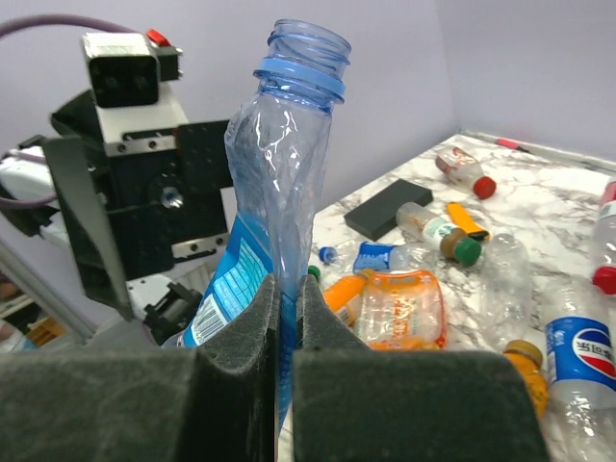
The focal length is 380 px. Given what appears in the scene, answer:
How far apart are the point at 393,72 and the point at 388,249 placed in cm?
48.9

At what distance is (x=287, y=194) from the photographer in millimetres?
134

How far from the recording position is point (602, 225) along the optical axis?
49.3cm

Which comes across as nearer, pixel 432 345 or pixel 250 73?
pixel 432 345

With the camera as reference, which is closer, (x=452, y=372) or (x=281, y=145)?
(x=452, y=372)

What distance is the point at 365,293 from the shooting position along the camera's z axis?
554 millimetres

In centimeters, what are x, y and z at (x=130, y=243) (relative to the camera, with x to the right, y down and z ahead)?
(-12.5, 0.7, 26.1)

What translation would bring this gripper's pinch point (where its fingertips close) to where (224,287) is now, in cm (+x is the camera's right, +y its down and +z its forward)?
(-3.5, 0.6, 2.8)

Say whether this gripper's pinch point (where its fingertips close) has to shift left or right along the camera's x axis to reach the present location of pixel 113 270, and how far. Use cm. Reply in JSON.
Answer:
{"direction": "left", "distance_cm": 9.9}

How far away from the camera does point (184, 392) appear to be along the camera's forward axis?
0.038 m

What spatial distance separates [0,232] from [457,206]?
0.861 m

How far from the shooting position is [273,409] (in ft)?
0.322

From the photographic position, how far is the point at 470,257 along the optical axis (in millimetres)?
584

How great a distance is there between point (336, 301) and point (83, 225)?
399 mm

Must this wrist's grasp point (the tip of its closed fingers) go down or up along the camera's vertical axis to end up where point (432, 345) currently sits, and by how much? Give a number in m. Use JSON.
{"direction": "down", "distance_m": 0.119}

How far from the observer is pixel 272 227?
0.134m

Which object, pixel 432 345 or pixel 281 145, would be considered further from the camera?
pixel 432 345

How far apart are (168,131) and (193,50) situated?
524 mm

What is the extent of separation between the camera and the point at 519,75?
30.04 inches

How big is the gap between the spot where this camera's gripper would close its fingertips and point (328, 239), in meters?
0.653

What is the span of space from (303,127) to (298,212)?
31mm

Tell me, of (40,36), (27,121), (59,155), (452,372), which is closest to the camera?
(452,372)

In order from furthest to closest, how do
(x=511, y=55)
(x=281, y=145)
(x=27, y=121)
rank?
(x=511, y=55) → (x=27, y=121) → (x=281, y=145)

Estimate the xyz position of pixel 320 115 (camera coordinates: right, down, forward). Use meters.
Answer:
(0.004, -0.045, 0.141)

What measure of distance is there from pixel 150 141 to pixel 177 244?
2.99 inches

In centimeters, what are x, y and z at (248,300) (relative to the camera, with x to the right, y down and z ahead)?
(-2.8, 3.0, 16.8)

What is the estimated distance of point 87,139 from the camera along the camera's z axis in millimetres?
304
